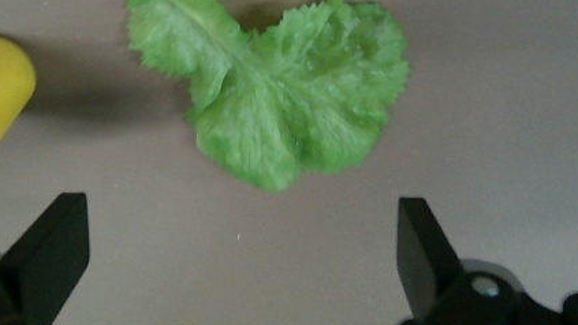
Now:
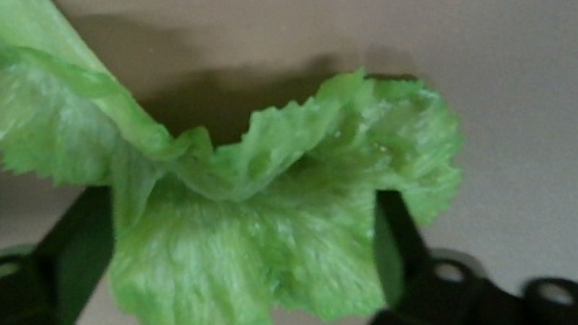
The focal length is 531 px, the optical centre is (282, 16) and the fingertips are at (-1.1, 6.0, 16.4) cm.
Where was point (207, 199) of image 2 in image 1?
[257, 81]
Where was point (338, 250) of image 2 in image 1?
[336, 115]
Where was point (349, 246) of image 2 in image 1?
[343, 114]
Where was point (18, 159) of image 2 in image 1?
[149, 57]
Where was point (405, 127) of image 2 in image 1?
[370, 31]
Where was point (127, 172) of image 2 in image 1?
[210, 65]
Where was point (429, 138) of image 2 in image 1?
[384, 38]
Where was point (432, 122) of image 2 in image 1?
[386, 28]
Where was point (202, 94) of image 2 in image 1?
[252, 18]
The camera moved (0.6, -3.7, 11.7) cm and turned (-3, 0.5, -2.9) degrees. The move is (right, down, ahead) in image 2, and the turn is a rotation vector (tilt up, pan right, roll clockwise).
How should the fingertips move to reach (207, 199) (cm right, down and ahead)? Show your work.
Same point in image 1: (257, 81)
Lens distortion: small
With the camera's turn undone = (257, 81) rotated by (3, -0.5, 2.9) degrees = (250, 52)
Shift in y = 52 - 199 = -147 px
Pixels from centre = 52 - 16 = 36 px
Depth = (focal length * move down - pixels from centre * move ahead) / shift = (531 * (-3.7) - 36 * 11.7) / (-147) = (-1964.7 - 421.2) / (-147) = -2385.9 / (-147) = 16.2 cm
Right of the camera = (x - centre x) * depth / focal length = (207 - 282) * 16.2 / 531 = -2.3 cm
Down from the camera = (y - centre y) * depth / focal length = (199 - 16) * 16.2 / 531 = 5.6 cm
From the fingertips = (right, down, depth) - fingertips = (-2.3, 5.6, 16.2) - (-1.1, 6.0, 16.4) = (-1.2, -0.4, -0.2) cm
If I closed now, would that point be between the fingertips? yes
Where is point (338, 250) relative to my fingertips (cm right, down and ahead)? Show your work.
Same point in image 1: (336, 115)
Lens distortion: small
With the camera's turn undone = (336, 115) rotated by (3, -0.5, 2.9) degrees = (327, 89)
Shift in y = 89 - 250 = -161 px
Pixels from centre = 89 - 16 = 73 px
Depth = (focal length * move down - pixels from centre * move ahead) / shift = (531 * (-3.7) - 73 * 11.7) / (-161) = (-1964.7 - 854.1) / (-161) = -2818.8 / (-161) = 17.5 cm
Right of the camera = (x - centre x) * depth / focal length = (338 - 282) * 17.5 / 531 = 1.8 cm
Down from the camera = (y - centre y) * depth / focal length = (250 - 16) * 17.5 / 531 = 7.7 cm
From the fingertips = (right, down, depth) - fingertips = (1.8, 7.7, 17.5) - (-1.1, 6.0, 16.4) = (2.9, 1.7, 1.1) cm
If I closed now, would that point be between the fingertips? no
